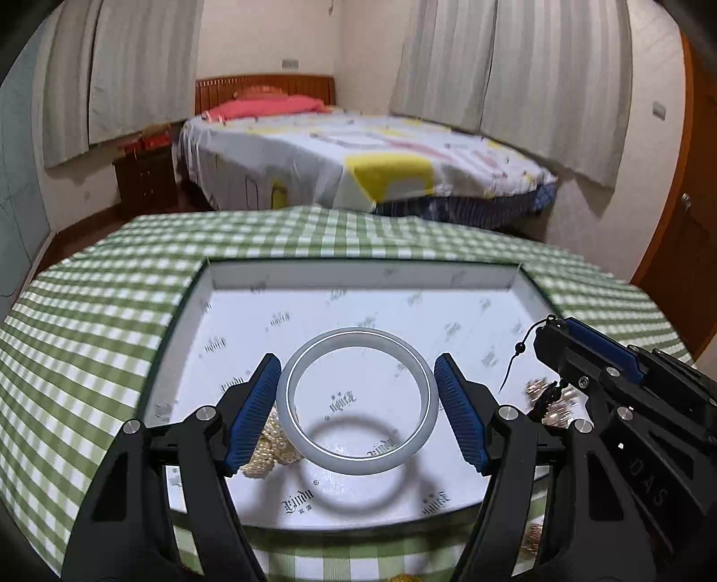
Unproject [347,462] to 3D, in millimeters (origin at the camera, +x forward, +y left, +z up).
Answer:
(86, 4, -63)

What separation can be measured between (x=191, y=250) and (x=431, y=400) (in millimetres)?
317

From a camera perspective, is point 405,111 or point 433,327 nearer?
point 433,327

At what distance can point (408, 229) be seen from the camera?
432 mm

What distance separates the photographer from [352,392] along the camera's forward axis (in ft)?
0.588

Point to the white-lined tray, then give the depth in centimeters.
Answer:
(358, 274), 25.8 centimeters

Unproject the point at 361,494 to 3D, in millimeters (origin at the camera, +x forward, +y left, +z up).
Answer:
(124, -1, -115)

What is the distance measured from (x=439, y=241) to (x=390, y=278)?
184mm

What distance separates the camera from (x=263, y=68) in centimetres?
175.5

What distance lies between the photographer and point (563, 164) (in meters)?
1.110

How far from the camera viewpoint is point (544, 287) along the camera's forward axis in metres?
0.301

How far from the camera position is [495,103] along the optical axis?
1.248 metres

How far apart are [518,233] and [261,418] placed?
1836 millimetres

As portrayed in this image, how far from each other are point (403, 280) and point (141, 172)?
6.649 feet

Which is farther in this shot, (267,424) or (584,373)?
(267,424)

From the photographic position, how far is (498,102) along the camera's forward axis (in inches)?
48.48

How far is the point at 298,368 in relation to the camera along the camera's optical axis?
0.375ft

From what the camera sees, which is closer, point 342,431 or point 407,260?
point 342,431

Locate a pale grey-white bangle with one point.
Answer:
[357,399]
